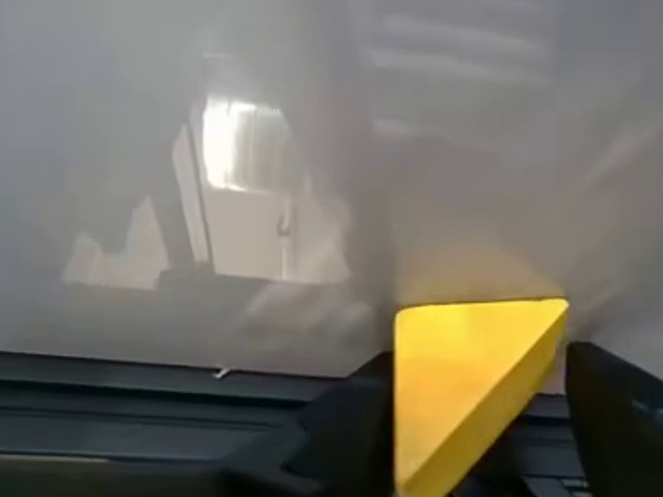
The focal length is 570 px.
Question: Tell me the distance between the yellow block located at <466, 379> and the surface at <485, 113>.
(a) 1.6 in
(b) 0.9 in
(c) 2.8 in
Answer: a

Question: Tell me the distance between the surface at <16, 270> and the surface at <69, 390>.
(a) 0.7 in
(b) 1.3 in
Answer: b

Question: Tell me the distance between the surface at <653, 459> and the surface at <346, 178>.
(a) 3.5 in
(b) 0.7 in
(c) 1.2 in
(d) 2.0 in
Answer: d

Question: Tell me the distance between the surface at <46, 83> and the surface at <210, 30>. I need it in inches.
Answer: 0.7 in.

Question: Report the depth value at the yellow block located at <466, 379>.
(a) 3.2 in
(b) 0.8 in
(c) 6.3 in
(d) 1.6 in
Answer: a

Question: Can you tell how far the surface at <16, 270> is from the camera?
(a) 5.3 in
(b) 3.6 in
Answer: b

Question: Estimate depth: the surface at <346, 178>.
(a) 2.7 in
(b) 0.6 in
(c) 0.3 in
(d) 1.3 in
Answer: a

Question: Say whether the surface at <69, 390> sits closer to the lens than the surface at <485, 113> does.
(a) No
(b) Yes
Answer: a

